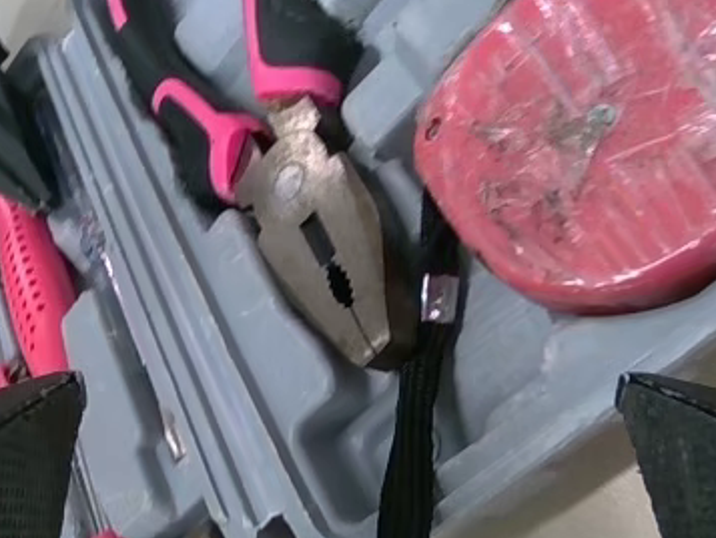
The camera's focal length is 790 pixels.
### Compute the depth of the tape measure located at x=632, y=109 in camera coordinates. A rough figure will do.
Maybe 11 centimeters.

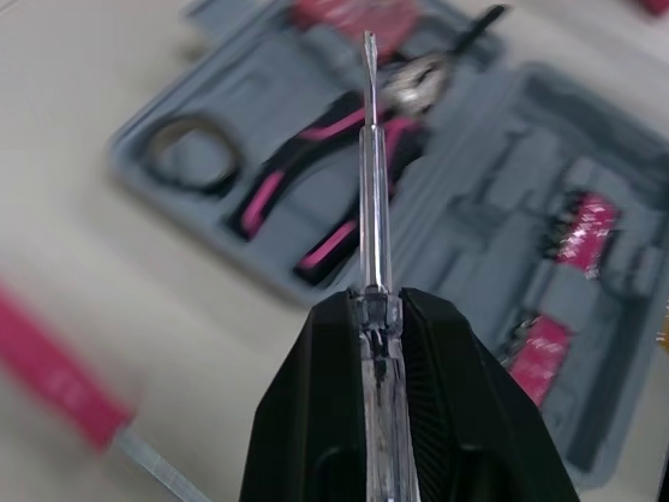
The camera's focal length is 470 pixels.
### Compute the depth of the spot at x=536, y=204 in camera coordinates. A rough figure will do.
Maybe 24 centimeters.

